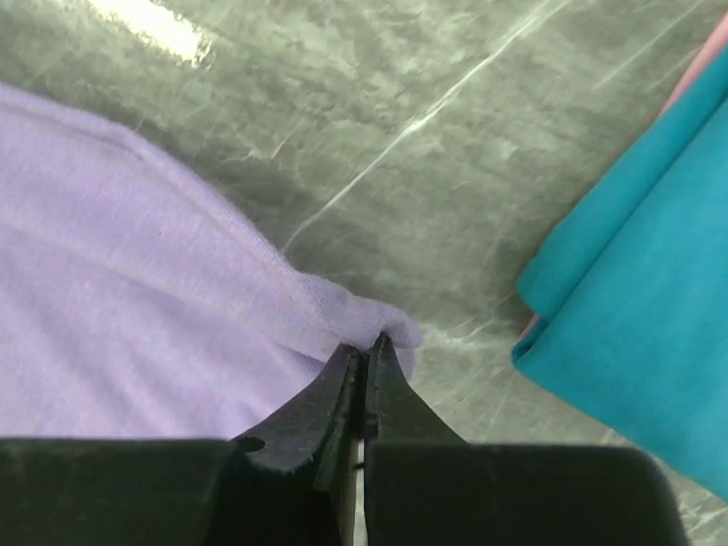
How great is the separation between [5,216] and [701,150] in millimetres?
276

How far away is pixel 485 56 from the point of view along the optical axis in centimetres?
21.6

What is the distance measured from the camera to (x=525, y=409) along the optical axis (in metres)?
0.274

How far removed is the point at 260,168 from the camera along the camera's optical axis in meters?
0.219

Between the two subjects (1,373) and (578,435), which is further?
(578,435)

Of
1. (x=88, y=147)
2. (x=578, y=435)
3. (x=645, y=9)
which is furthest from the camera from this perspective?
(x=578, y=435)

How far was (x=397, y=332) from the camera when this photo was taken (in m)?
0.162

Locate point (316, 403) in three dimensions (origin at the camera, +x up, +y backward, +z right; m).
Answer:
(-0.024, -0.094, -0.009)

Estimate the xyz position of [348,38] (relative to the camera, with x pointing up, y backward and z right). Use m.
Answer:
(0.094, -0.208, -0.006)

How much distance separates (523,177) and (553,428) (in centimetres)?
14.3

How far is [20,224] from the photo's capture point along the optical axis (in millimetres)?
204

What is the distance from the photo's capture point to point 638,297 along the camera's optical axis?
0.705 ft

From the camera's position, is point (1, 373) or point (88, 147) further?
point (1, 373)

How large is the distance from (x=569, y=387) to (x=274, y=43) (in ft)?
0.636

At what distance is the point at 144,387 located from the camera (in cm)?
23.4

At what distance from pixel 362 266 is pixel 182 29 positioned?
0.392 ft

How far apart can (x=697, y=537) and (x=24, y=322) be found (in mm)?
411

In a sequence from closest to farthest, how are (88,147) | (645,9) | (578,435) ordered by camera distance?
(88,147) < (645,9) < (578,435)

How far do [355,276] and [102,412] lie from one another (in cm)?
13.2

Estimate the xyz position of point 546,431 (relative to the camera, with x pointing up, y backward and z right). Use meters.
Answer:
(-0.089, -0.281, 0.102)

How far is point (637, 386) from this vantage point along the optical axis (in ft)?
0.737

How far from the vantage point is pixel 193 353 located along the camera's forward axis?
0.229 meters
